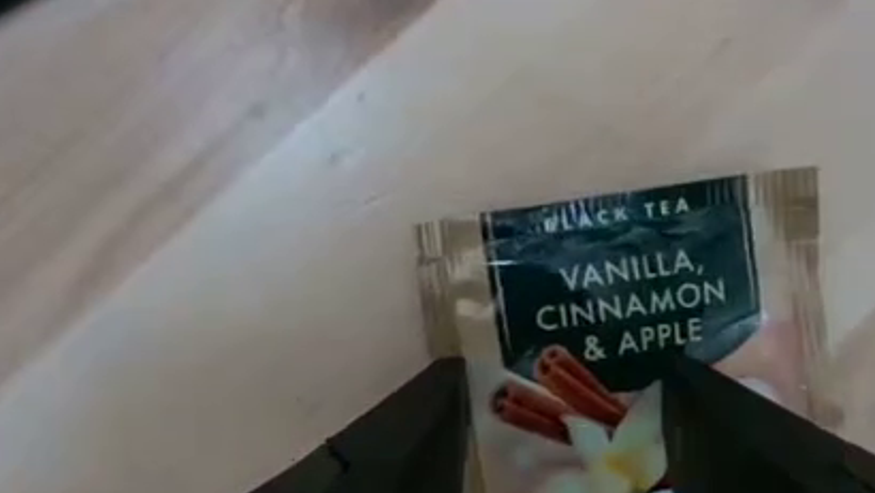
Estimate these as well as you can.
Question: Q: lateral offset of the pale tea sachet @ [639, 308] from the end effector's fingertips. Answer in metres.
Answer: 0.011 m to the right or so.

